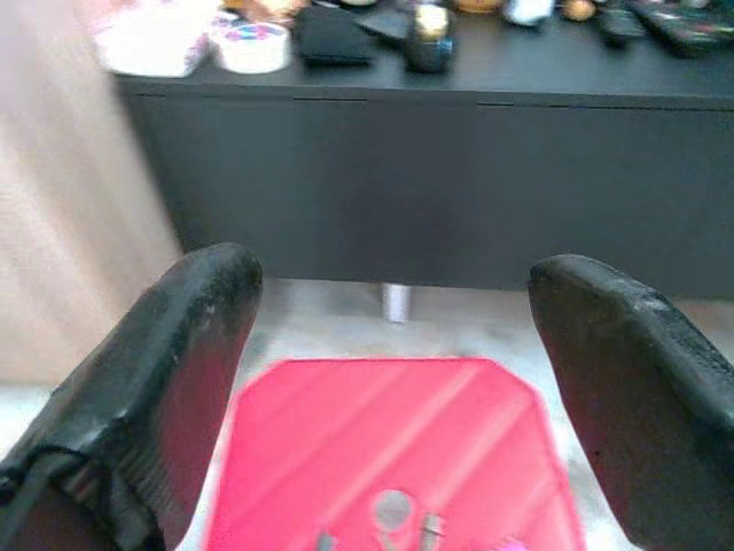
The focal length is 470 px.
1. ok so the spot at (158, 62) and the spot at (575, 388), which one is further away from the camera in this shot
The spot at (158, 62).
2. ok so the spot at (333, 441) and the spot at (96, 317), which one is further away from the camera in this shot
The spot at (96, 317).
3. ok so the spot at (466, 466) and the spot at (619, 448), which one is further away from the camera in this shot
The spot at (466, 466).
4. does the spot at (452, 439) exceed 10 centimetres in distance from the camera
Yep.
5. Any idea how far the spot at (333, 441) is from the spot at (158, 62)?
Around 48.5 centimetres.
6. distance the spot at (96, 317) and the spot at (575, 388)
Around 68.0 centimetres.
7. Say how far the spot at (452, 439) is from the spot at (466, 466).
Around 2.3 centimetres.
